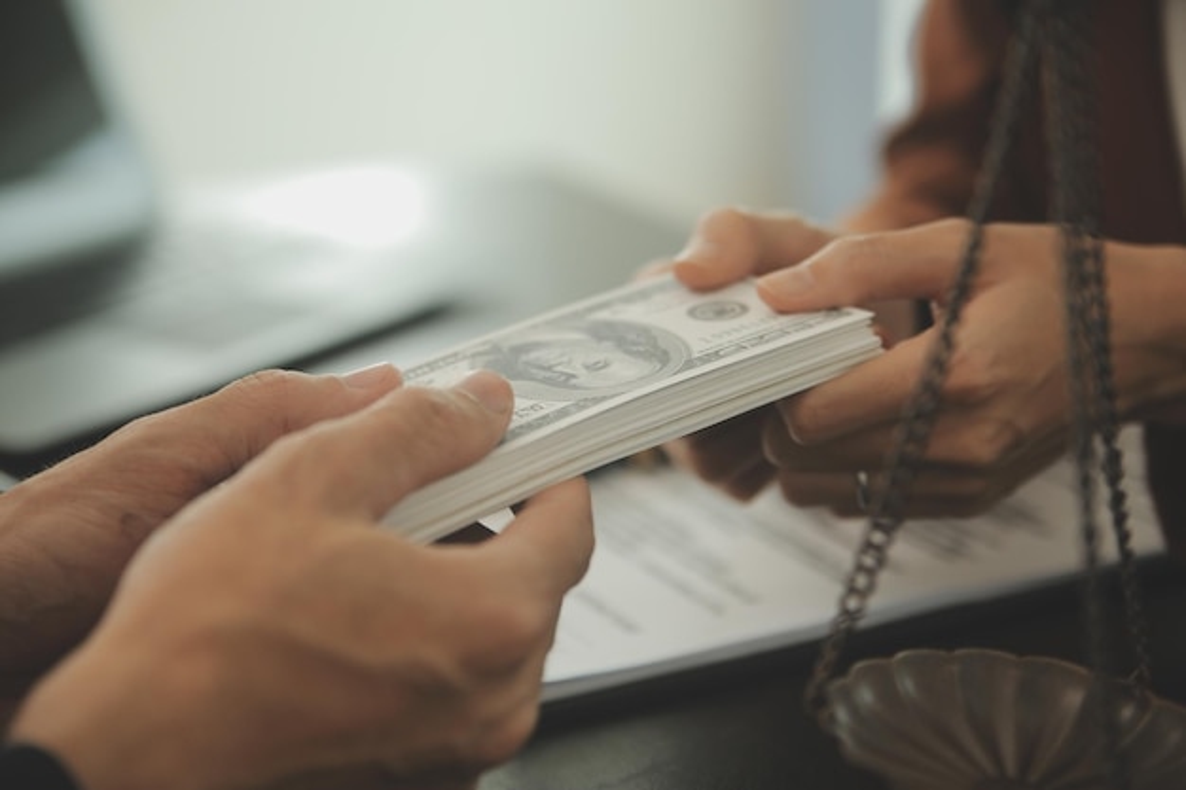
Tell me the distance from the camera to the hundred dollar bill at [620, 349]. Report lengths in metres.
0.526 meters

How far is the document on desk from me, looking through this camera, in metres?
0.590 meters

